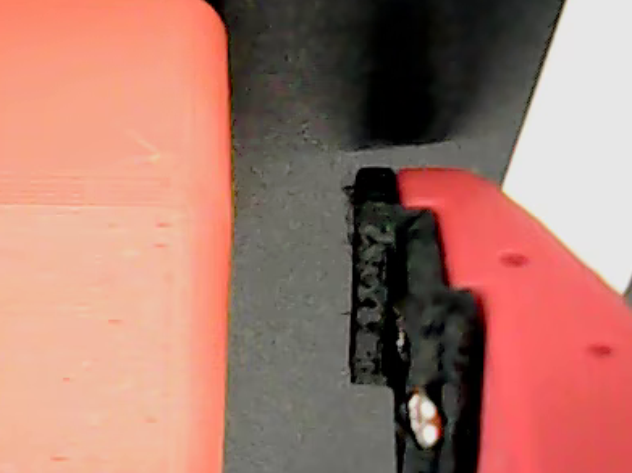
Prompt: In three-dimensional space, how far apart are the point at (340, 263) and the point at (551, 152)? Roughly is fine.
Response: 2 centimetres

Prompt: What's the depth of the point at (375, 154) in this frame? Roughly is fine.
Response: 9 centimetres

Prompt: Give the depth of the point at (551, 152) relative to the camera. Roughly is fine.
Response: 9 centimetres

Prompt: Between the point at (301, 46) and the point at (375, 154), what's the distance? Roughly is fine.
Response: 1 centimetre

